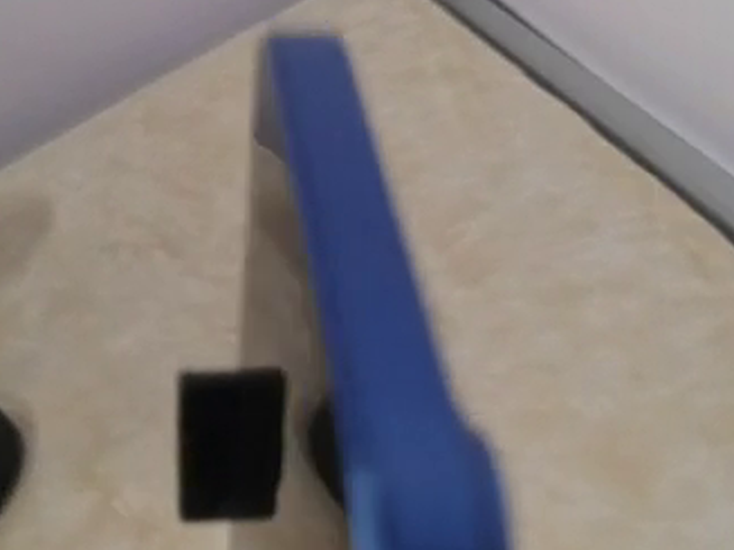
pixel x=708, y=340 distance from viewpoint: 42.9 centimetres
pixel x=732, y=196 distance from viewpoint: 50.3 centimetres
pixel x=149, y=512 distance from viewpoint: 47.9 centimetres
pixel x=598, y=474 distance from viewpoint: 40.2 centimetres
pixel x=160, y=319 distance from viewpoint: 58.5 centimetres
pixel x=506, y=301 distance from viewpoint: 49.1 centimetres
